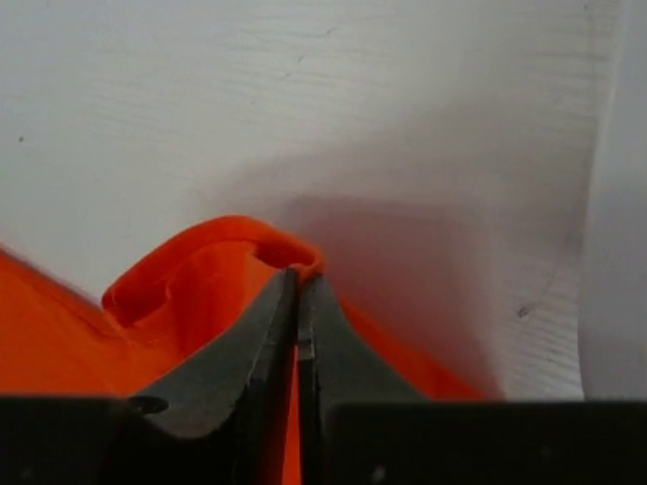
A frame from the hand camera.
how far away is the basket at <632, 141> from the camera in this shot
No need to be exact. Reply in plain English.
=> I'd say 0.09 m.
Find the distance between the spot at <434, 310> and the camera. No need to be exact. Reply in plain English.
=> Looks like 0.21 m.
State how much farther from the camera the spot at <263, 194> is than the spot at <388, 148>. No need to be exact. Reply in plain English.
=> Approximately 0.03 m.
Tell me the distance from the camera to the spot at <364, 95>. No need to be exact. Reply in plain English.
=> I'd say 0.21 m.
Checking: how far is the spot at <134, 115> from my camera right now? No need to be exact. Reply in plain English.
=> Estimated at 0.28 m.
